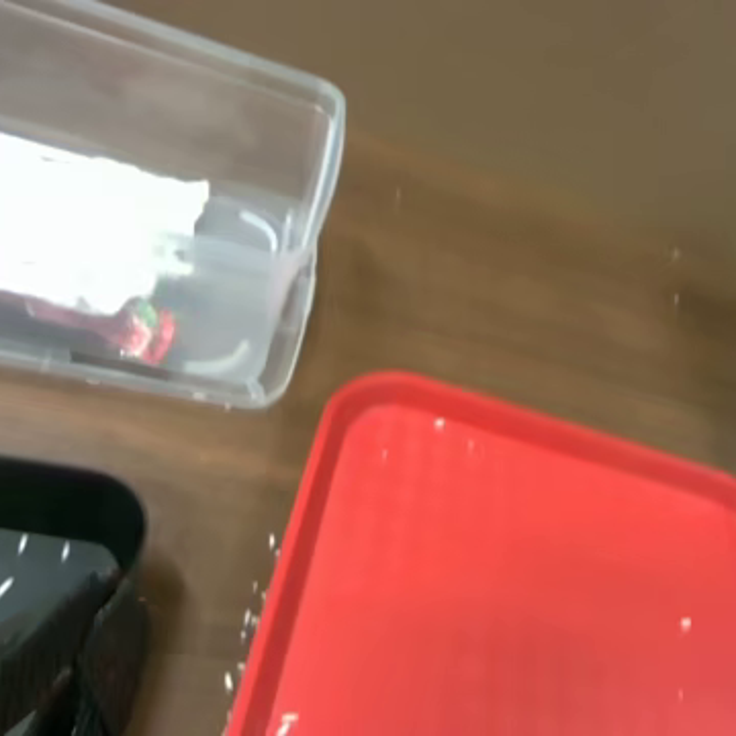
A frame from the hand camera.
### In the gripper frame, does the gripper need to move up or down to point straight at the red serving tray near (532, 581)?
Down.

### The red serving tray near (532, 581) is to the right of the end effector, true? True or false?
True

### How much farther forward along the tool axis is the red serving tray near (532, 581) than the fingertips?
About 18.7 centimetres.

